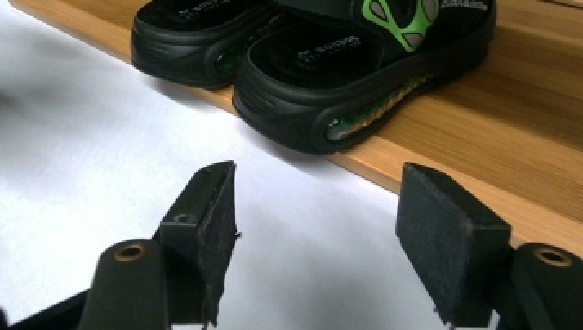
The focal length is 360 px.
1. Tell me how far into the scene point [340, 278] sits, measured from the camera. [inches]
Roughly 5.6 inches.
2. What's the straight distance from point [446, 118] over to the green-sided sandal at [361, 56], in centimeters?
My estimate is 5.9 centimeters.
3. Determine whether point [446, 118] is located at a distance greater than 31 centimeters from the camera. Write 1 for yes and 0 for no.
0
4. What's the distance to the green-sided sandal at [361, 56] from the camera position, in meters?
About 0.170 meters from the camera.
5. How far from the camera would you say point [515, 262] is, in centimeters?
6.8 centimeters.
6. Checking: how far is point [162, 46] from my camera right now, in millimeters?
Maybe 182 millimeters.
